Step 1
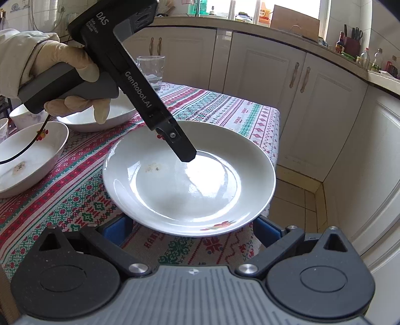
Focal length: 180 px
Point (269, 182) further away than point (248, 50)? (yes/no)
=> no
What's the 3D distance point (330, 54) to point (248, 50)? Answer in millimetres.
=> 420
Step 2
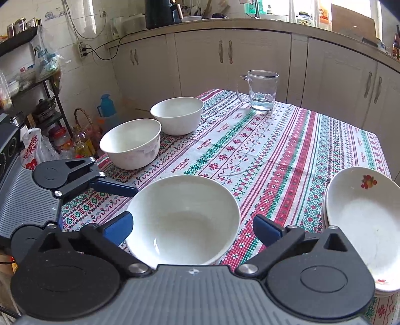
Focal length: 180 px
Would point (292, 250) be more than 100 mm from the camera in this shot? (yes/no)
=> no
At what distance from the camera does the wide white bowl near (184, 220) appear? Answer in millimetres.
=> 168
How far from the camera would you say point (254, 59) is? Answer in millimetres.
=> 844
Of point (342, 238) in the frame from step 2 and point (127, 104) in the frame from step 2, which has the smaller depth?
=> point (342, 238) in the frame from step 2
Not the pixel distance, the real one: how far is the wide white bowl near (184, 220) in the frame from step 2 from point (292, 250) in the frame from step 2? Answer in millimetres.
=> 113
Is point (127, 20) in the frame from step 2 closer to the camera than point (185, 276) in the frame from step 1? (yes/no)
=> no
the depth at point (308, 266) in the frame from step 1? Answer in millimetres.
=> 49
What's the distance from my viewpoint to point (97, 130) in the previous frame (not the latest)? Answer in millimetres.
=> 274
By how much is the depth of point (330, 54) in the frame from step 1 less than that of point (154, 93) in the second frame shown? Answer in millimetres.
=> 892
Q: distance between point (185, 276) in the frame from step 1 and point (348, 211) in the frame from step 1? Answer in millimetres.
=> 867
